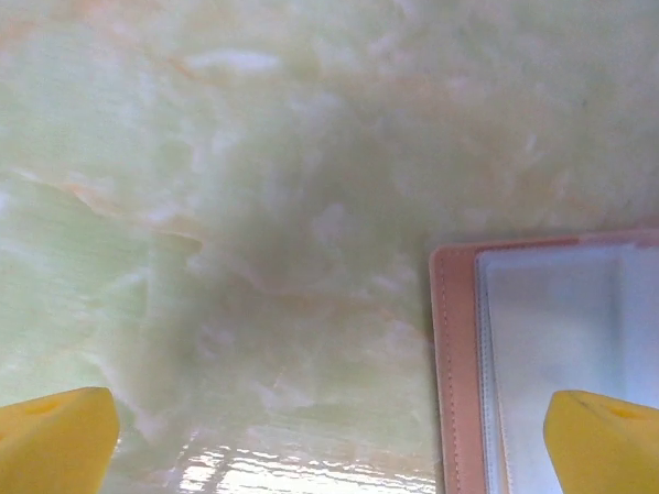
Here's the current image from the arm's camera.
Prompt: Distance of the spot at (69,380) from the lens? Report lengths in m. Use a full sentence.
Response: The camera is separated from the spot at (69,380) by 0.131 meters.

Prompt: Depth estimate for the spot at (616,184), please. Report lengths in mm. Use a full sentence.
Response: From the lens, the spot at (616,184) is about 170 millimeters away.

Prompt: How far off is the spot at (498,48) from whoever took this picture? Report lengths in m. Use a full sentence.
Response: The spot at (498,48) is at a depth of 0.163 meters.

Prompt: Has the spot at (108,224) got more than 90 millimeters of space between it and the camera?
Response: yes

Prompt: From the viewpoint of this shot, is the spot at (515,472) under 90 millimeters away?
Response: no

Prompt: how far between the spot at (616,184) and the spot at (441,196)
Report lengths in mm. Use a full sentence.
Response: distance from the spot at (616,184) to the spot at (441,196) is roughly 75 millimeters

